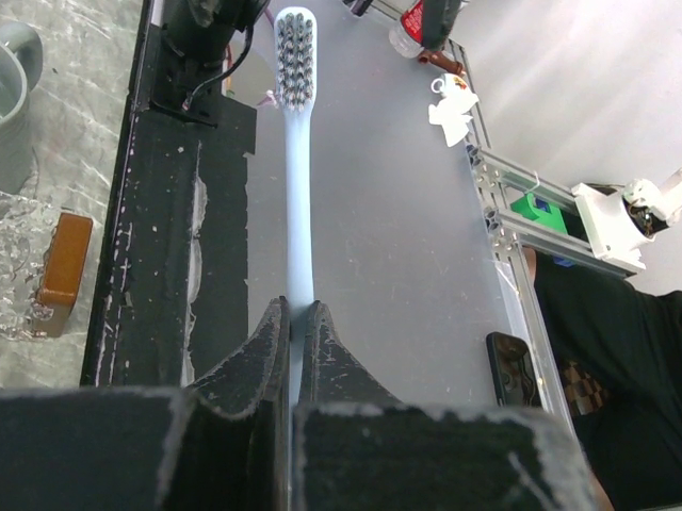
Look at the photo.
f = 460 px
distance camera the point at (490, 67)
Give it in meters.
1.18

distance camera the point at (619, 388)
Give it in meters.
0.89

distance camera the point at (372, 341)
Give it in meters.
0.48

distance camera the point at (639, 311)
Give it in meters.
0.93

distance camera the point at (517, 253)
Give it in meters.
0.72

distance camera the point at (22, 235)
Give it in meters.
0.27

